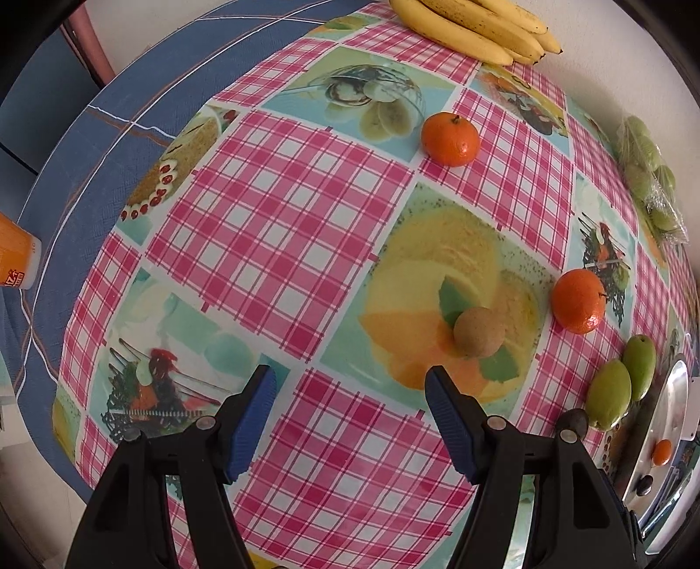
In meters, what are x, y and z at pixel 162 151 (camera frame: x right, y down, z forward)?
(-0.139, -0.111, 0.141)

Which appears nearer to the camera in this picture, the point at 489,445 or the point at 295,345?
the point at 489,445

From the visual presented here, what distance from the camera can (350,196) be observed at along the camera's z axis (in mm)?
140

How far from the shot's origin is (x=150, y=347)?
0.393 feet

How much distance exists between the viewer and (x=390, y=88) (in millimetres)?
157

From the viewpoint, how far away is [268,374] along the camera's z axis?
0.104 metres

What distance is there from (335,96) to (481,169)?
0.378 ft

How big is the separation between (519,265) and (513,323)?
0.036m

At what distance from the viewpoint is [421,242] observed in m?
0.138

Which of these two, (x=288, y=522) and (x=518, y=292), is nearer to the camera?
(x=288, y=522)

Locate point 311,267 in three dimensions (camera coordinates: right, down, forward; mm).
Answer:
(-19, -17, 133)

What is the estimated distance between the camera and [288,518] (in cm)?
10.8

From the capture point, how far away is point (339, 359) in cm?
12.6

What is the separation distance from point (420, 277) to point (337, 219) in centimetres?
5.3

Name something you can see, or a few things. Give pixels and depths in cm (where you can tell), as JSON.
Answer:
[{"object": "orange cup", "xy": [15, 258]}, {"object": "small brown fruit", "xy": [477, 331], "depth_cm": 11.4}]

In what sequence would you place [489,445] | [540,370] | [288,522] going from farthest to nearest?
[540,370] > [288,522] > [489,445]

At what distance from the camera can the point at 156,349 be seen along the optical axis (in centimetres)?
12.0

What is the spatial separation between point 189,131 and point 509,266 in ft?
0.785
